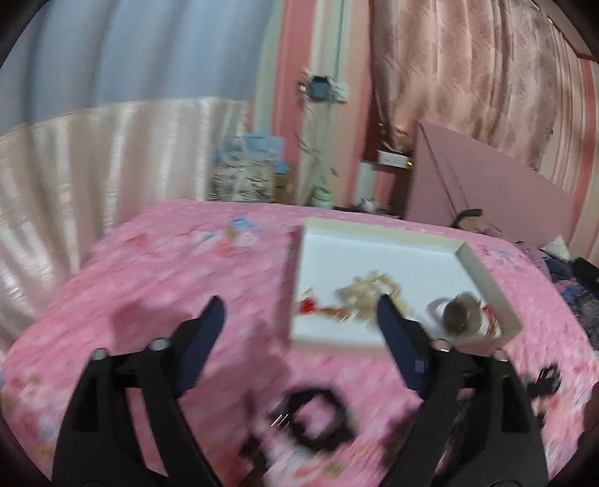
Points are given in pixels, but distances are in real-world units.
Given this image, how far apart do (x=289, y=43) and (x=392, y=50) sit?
1.506ft

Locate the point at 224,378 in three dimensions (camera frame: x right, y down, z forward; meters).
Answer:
(-0.068, 0.126, 0.172)

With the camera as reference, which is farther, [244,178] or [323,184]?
[323,184]

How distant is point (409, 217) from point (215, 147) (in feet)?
2.900

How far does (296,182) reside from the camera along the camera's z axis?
44.13 inches

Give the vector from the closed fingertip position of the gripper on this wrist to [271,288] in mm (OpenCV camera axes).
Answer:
(-35, 27, 151)

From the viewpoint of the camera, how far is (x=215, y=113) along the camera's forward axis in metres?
0.490

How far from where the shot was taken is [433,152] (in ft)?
2.930

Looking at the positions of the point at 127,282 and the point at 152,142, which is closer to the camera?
the point at 127,282

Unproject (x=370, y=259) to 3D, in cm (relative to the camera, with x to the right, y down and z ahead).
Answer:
(11.2, 3.3, 35.6)

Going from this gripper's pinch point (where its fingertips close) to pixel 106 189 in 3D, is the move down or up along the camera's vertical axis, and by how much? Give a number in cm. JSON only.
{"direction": "up", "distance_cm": 13.0}

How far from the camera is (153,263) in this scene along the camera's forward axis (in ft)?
0.913

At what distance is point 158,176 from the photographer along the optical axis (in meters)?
0.470

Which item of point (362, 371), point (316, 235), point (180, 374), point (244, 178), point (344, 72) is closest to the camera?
point (180, 374)

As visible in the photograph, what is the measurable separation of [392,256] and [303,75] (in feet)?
2.994

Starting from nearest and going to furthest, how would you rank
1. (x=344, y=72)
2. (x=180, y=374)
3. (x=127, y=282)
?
(x=180, y=374)
(x=127, y=282)
(x=344, y=72)

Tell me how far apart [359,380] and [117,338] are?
0.824 feet

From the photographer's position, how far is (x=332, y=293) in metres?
0.284

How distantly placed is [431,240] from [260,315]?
0.338 m

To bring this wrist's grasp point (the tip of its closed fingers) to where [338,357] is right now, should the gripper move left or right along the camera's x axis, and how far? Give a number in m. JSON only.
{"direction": "right", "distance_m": 0.039}

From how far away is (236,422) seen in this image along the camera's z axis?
13.8cm

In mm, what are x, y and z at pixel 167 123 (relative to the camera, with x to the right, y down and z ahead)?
(-310, -270, 427)

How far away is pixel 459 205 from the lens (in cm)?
96.6

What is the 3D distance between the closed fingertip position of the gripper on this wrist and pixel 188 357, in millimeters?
74

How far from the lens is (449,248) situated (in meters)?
0.390

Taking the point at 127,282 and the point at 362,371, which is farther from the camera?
the point at 127,282

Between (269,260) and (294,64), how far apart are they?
0.959m
